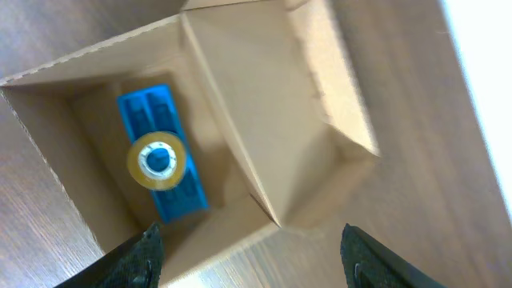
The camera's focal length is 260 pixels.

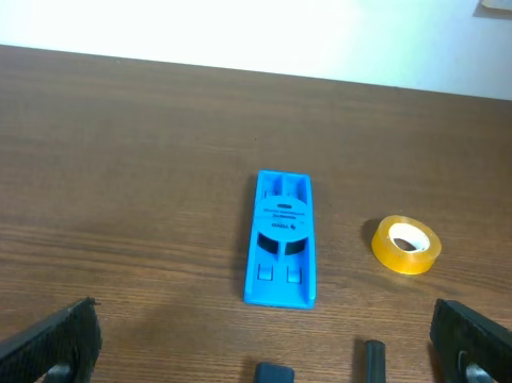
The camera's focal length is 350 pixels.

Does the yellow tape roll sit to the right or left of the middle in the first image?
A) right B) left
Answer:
B)
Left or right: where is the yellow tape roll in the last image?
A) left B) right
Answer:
B)
